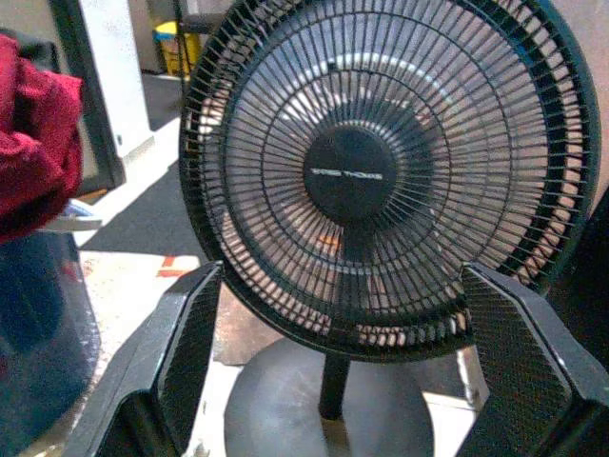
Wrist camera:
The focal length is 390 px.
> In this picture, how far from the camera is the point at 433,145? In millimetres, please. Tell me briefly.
The depth is 304 mm.
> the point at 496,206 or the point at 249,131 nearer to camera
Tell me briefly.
The nearer one is the point at 496,206.
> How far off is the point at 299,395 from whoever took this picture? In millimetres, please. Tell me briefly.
It's roughly 656 mm from the lens.
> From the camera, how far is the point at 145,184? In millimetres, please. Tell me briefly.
About 1184 mm from the camera.
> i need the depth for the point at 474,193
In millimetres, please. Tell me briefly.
I'd say 303 mm.
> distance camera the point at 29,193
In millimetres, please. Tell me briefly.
Somewhere near 215 mm.
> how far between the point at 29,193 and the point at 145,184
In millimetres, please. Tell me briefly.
My estimate is 1031 mm.
